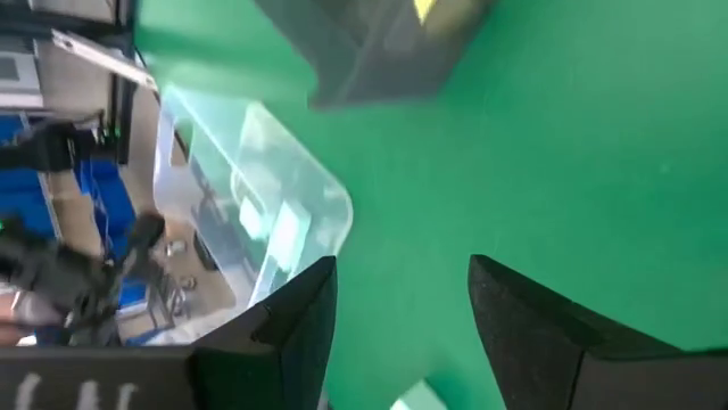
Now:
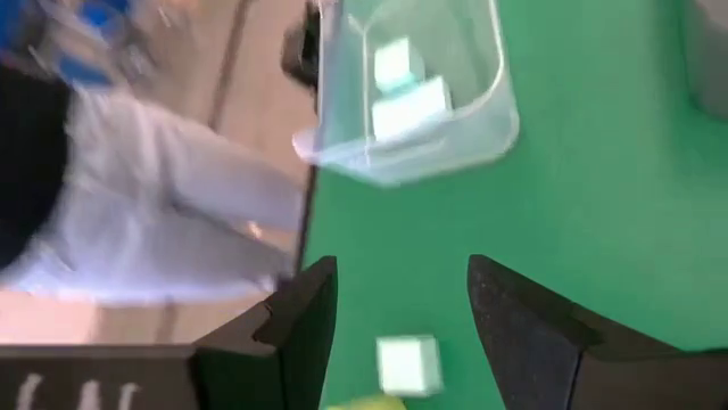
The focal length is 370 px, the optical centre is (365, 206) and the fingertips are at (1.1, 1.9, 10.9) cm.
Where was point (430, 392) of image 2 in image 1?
out of view
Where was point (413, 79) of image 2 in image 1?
[272, 217]
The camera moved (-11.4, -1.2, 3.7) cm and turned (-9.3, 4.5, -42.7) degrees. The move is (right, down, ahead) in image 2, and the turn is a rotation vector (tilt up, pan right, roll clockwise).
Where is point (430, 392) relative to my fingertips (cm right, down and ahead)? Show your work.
In image 1: out of view, so can't triangulate
Depth by eye ≈ 22.5 cm
Right of the camera = (x − centre x) × depth ÷ focal length = (430 − 365) × 22.5 ÷ 370 = 4.0 cm
Down from the camera = (y − centre y) × depth ÷ focal length = (392 − 206) × 22.5 ÷ 370 = 11.3 cm
Offset = (right, down, depth) − fingertips = (4.0, 11.3, 22.5) − (1.1, 1.9, 10.9) = (2.9, 9.4, 11.6) cm
Would closing now pinch that exact spot? no
